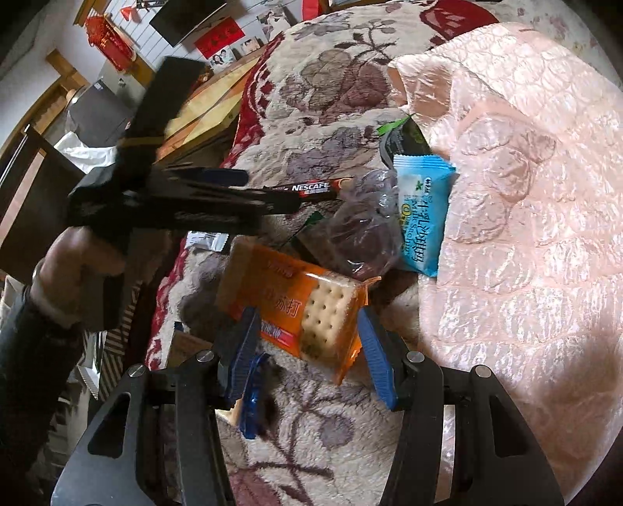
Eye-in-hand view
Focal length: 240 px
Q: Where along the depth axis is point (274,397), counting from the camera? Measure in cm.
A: 15.8
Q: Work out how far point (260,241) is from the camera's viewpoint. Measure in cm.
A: 23.5
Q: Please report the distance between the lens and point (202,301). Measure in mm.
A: 220
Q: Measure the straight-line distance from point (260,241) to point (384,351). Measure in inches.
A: 7.1
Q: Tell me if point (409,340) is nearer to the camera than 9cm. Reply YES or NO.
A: NO
